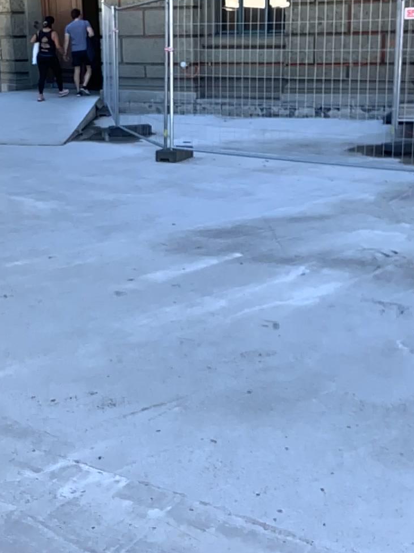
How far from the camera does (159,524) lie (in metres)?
2.69

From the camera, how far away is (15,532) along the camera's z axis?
8.64 feet

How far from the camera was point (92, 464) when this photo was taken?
308cm

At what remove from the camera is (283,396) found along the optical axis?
146 inches

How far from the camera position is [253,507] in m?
2.80

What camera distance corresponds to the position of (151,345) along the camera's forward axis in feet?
14.2

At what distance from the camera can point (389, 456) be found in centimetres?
316

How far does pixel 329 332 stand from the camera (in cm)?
451
